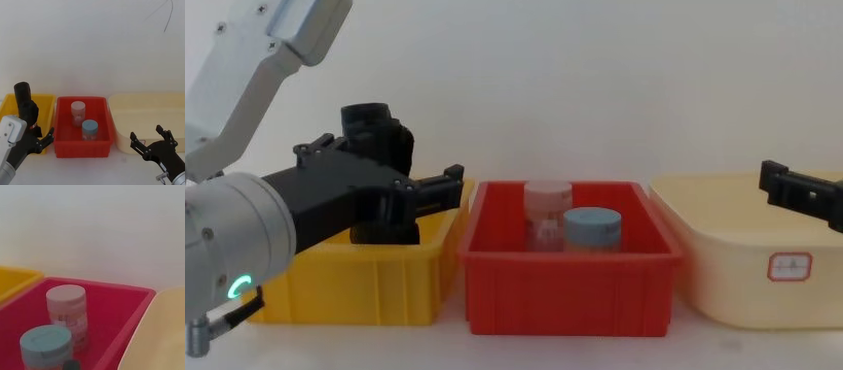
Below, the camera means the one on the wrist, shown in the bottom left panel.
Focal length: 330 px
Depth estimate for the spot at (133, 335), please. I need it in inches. 14.3 inches
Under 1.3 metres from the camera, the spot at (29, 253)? yes
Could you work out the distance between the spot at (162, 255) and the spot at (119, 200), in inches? 4.1 inches
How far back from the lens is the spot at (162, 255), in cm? 50.0 centimetres
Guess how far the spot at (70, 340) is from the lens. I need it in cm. 32.4 centimetres
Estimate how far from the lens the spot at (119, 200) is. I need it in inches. 19.5 inches
